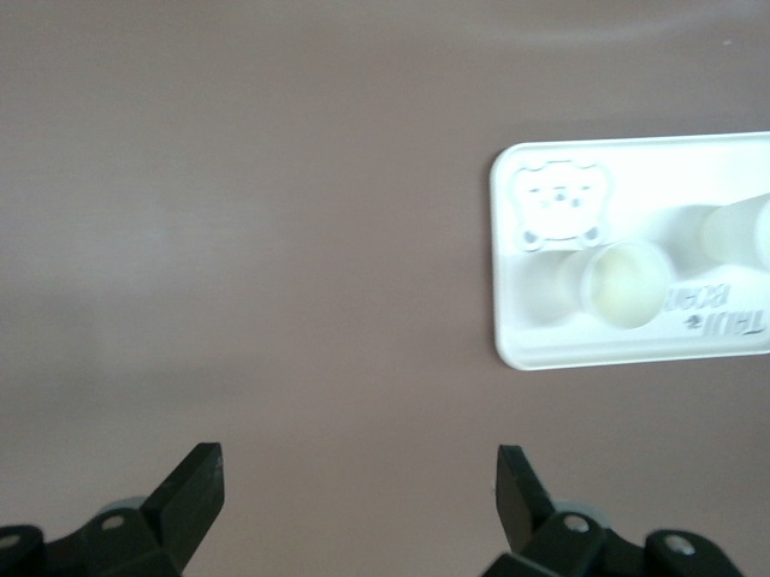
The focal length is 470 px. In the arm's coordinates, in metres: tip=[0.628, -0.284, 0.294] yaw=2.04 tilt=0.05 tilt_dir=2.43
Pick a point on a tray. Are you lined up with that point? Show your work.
Tray: at (645, 189)
Where the gripper would land: (365, 335)
Gap right in the image: about 0.280 m
Gap up in the image: about 0.142 m
Image right, in the arm's axes = (cos(yaw), sin(yaw)) = (cos(2.04), sin(2.04)) = (-0.452, 0.892)
Image up, in the arm's axes = (-sin(yaw), cos(yaw)) = (-0.892, -0.452)
Move = gap right * image right + gap up * image up = 0.280 * (-0.452, 0.892) + 0.142 * (-0.892, -0.452) = (-0.253, 0.186) m
New position = tip + move = (0.628, -0.284) + (-0.253, 0.186) = (0.375, -0.098) m
Distance to move = sqrt((-0.253)^2 + 0.186^2) = 0.314 m
Lined up (within 0.02 m)? 0.314 >= 0.02, so no
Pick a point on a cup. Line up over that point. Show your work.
Cup: at (736, 228)
Where the gripper would land: (365, 335)
Gap right in the image: about 0.330 m
Gap up in the image: about 0.097 m
Image right, in the arm's axes = (cos(yaw), sin(yaw)) = (cos(2.04), sin(2.04)) = (-0.452, 0.892)
Image up, in the arm's axes = (-sin(yaw), cos(yaw)) = (-0.892, -0.452)
Move = gap right * image right + gap up * image up = 0.330 * (-0.452, 0.892) + 0.097 * (-0.892, -0.452) = (-0.236, 0.251) m
New position = tip + move = (0.628, -0.284) + (-0.236, 0.251) = (0.392, -0.033) m
Distance to move = sqrt((-0.236)^2 + 0.251^2) = 0.345 m
Lined up already (within 0.02 m)? 0.345 >= 0.02, so no
